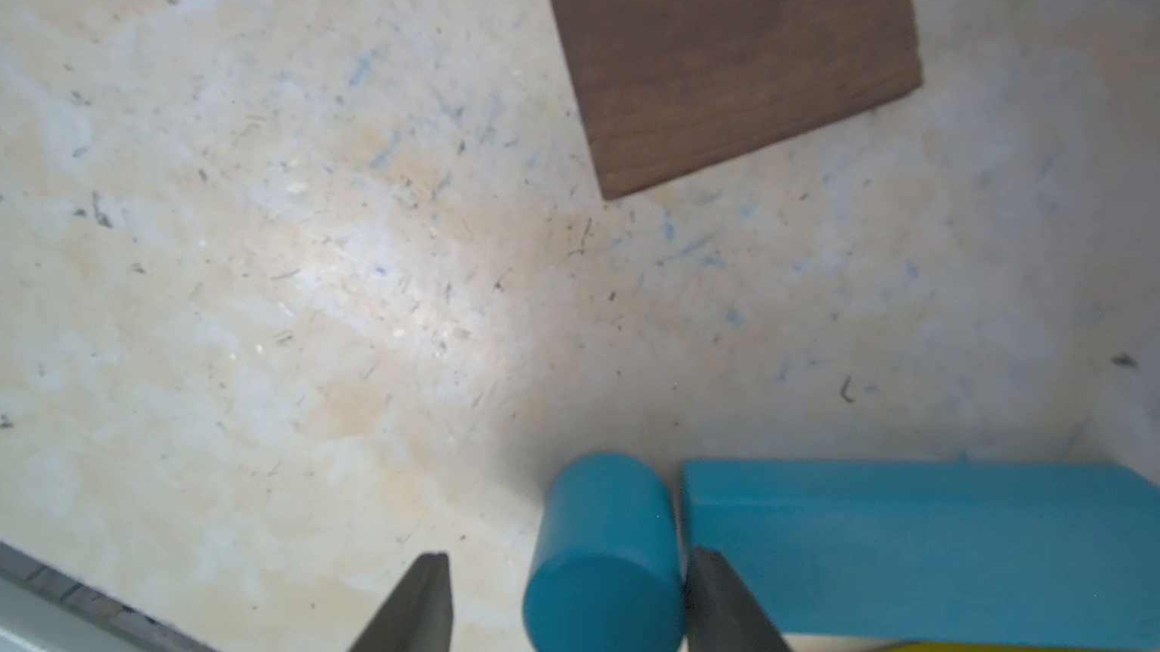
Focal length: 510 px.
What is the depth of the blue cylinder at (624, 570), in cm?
8.9
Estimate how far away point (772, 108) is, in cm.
8.3
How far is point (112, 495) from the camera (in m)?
0.129
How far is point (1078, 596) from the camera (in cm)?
9.5
